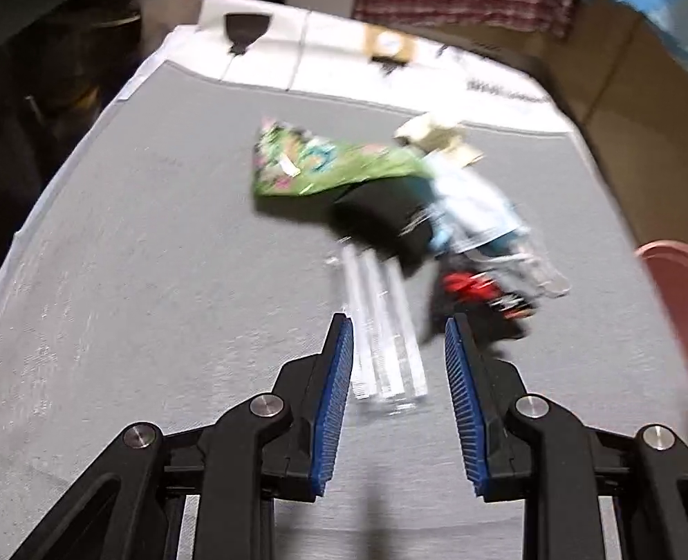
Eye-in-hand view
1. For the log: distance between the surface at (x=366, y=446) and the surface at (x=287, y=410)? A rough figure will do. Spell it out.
thirteen centimetres
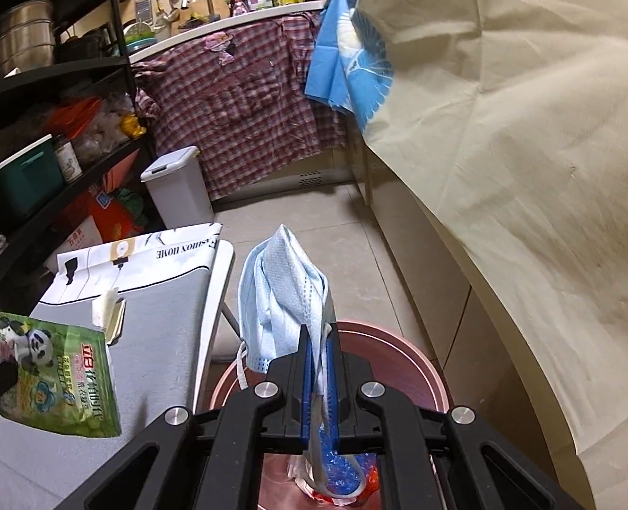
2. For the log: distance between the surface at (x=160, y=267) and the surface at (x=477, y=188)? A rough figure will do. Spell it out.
forty-six centimetres
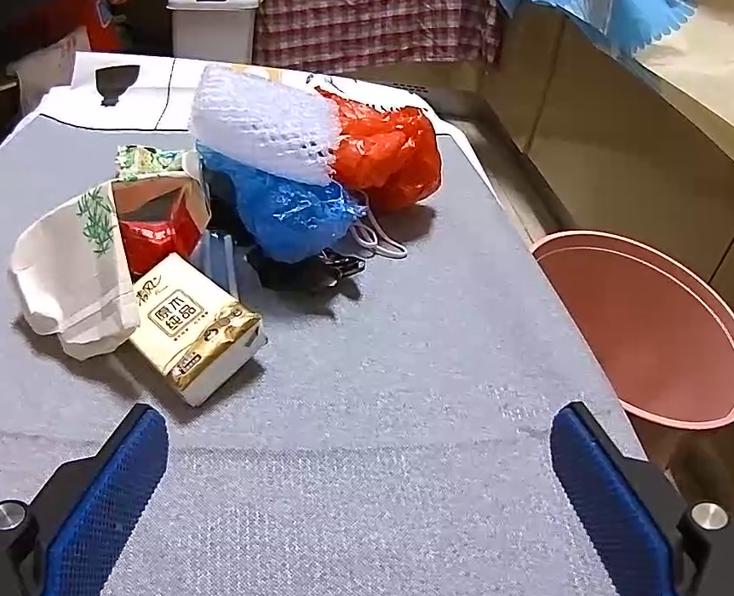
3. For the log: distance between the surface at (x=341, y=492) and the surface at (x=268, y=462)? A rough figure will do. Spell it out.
four centimetres
